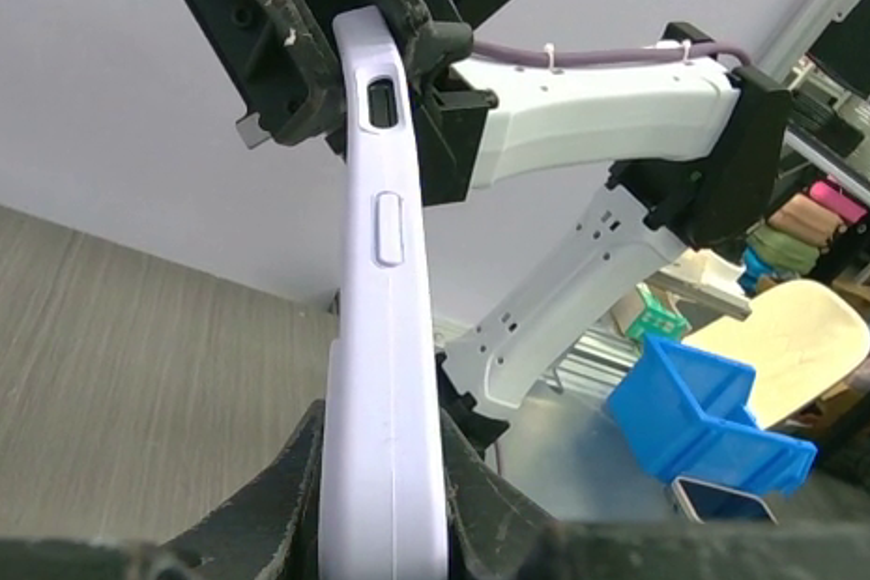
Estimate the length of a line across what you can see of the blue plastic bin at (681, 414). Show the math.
True span: about 24.9 cm
Opposite edges: (612, 393), (812, 458)
Span in the image = sqrt((812 - 612)^2 + (458 - 393)^2) = 210 px
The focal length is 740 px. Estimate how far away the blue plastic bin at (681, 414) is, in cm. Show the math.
Distance = focal length * true span / span in the image = 740 * 24.9 / 210 = 87.7 cm
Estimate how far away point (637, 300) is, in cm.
116.7
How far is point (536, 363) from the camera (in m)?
0.571
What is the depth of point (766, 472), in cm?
91.0
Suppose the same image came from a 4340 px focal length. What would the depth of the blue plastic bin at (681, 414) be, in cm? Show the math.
Distance = focal length * true span / span in the image = 4340 * 24.9 / 210 = 514.6 cm
